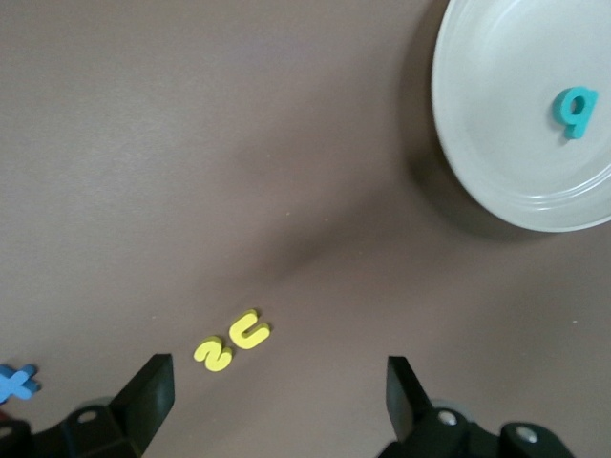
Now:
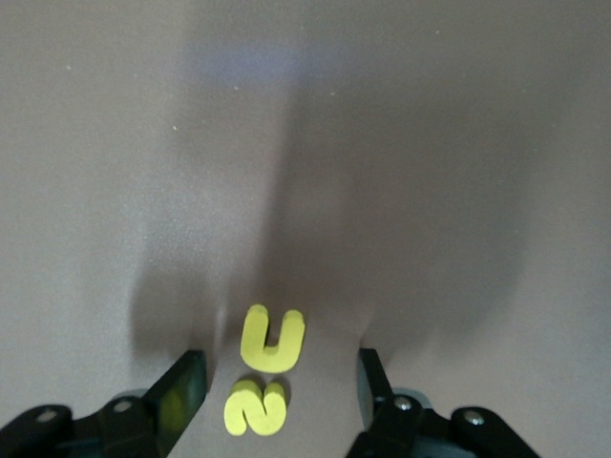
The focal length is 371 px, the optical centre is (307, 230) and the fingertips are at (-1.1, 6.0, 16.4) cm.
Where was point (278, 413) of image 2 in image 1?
[225, 361]
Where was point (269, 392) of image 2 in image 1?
[225, 351]
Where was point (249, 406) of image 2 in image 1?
[213, 351]
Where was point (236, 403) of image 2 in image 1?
[207, 346]
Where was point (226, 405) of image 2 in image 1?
[203, 344]
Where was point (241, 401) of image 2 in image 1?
[210, 346]
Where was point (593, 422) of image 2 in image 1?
out of view
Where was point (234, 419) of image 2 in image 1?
[202, 354]
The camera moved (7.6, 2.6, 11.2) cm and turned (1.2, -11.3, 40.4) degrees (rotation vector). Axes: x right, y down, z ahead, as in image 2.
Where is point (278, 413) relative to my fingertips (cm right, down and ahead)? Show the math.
In image 1: (225, 361)
Lens distortion: small
Corrected for the turn = (225, 361) rotated by (-1.2, 11.3, -40.4) degrees = (401, 367)
Parallax in x = 401 - 278 = 123 px
Pixels from centre = 401 - 307 = 94 px
Depth = (focal length * move right - pixels from centre * move ahead) / parallax = (371 * 7.6 - 94 * 11.2) / 123 = (2819.6 - 1052.8) / 123 = 1766.8 / 123 = 14.4 cm
Right of the camera = (x - centre x) * depth / focal length = (278 - 307) * 14.4 / 371 = -1.1 cm
Down from the camera = (y - centre y) * depth / focal length = (413 - 230) * 14.4 / 371 = 7.1 cm
From the fingertips = (right, down, depth) - fingertips = (-1.1, 7.1, 14.4) - (-1.1, 6.0, 16.4) = (0.0, 1.1, -2.0) cm
Between the fingers? yes
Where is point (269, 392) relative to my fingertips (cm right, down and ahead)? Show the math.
In image 1: (225, 351)
Lens distortion: small
Corrected for the turn = (225, 351) rotated by (-1.2, 11.3, -40.4) degrees = (394, 359)
Parallax in x = 394 - 269 = 125 px
Pixels from centre = 394 - 307 = 87 px
Depth = (focal length * move right - pixels from centre * move ahead) / parallax = (371 * 7.6 - 87 * 11.2) / 125 = (2819.6 - 974.4) / 125 = 1845.2 / 125 = 14.8 cm
Right of the camera = (x - centre x) * depth / focal length = (269 - 307) * 14.8 / 371 = -1.5 cm
Down from the camera = (y - centre y) * depth / focal length = (392 - 230) * 14.8 / 371 = 6.5 cm
From the fingertips = (right, down, depth) - fingertips = (-1.5, 6.5, 14.8) - (-1.1, 6.0, 16.4) = (-0.4, 0.5, -1.6) cm
Between the fingers? yes
